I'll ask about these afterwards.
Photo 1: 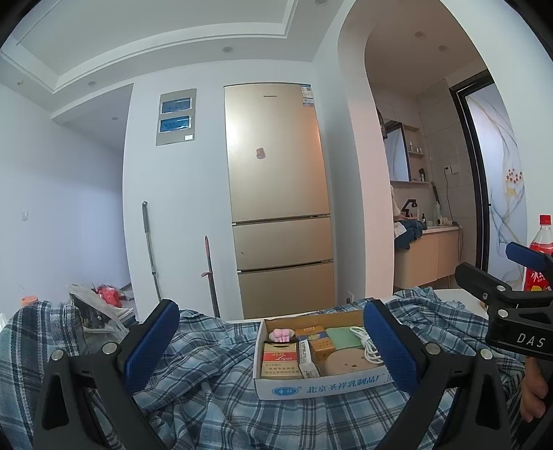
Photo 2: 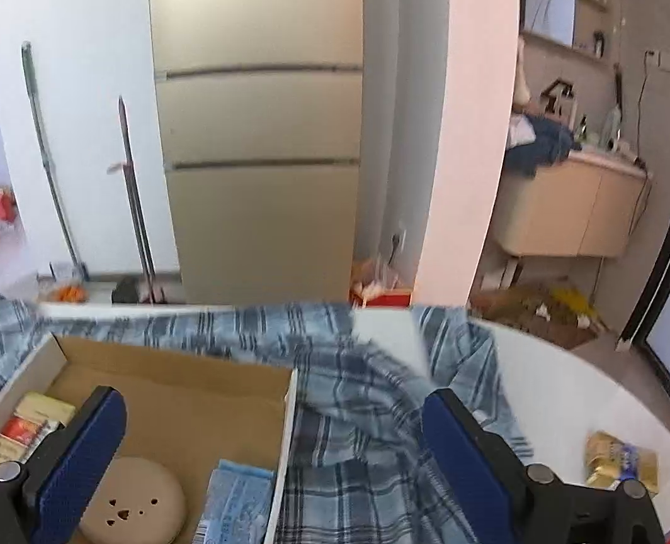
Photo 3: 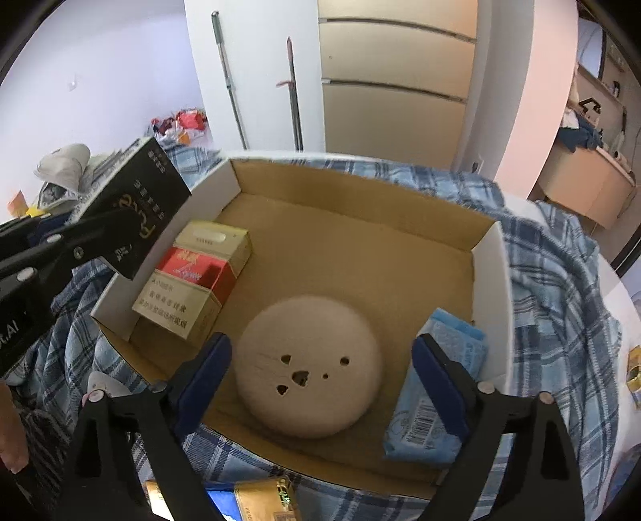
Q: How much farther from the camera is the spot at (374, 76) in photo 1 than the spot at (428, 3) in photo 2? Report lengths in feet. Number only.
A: 2.2
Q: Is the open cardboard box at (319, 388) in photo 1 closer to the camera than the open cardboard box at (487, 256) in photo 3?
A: No.
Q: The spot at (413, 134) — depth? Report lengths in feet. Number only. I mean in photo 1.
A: 6.0
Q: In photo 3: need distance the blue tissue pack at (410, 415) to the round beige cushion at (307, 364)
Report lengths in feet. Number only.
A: 0.2
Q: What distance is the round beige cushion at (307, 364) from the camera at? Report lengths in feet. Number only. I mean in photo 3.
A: 0.4
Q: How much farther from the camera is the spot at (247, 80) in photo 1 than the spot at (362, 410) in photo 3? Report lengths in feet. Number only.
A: 4.9
